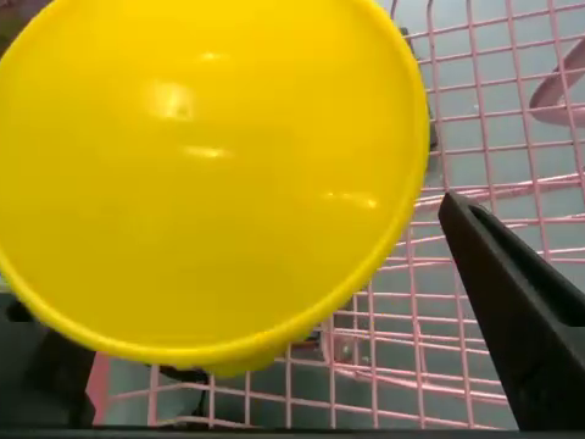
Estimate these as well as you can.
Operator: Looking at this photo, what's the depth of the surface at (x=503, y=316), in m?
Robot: 0.094 meters
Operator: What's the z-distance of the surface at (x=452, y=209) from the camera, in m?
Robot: 0.119 meters
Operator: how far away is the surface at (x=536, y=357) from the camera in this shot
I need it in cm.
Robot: 8.3 centimeters
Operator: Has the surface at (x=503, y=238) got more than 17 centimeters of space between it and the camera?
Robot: no
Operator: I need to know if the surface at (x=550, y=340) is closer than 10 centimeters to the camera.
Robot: yes
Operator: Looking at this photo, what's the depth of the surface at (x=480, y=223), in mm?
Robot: 109 millimeters
